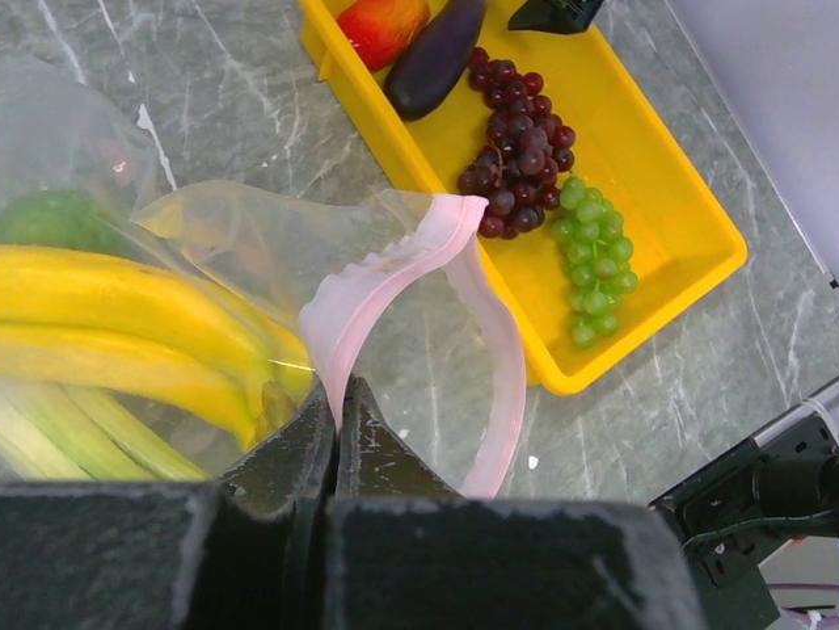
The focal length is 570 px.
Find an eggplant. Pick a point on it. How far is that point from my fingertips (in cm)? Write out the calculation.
Where the fingertips would meet: pixel (347, 385), depth: about 14.9 cm
Eggplant: pixel (431, 64), depth: about 45.6 cm
Ahead = object depth - fingertip depth = 45.6 - 14.9 = 30.7 cm
Right of the fingertips: about 5.6 cm
Down from the fingertips: about -22.2 cm
Total distance = sqrt(ahead^2 + right^2 + down^2) = sqrt(30.7^2 + 5.6^2 + (-22.2)^2) = 38.3 cm
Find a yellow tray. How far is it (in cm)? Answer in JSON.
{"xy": [632, 163], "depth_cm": 51.8}
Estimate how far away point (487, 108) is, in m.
0.512
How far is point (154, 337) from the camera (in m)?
0.299
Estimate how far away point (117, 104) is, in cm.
41.2
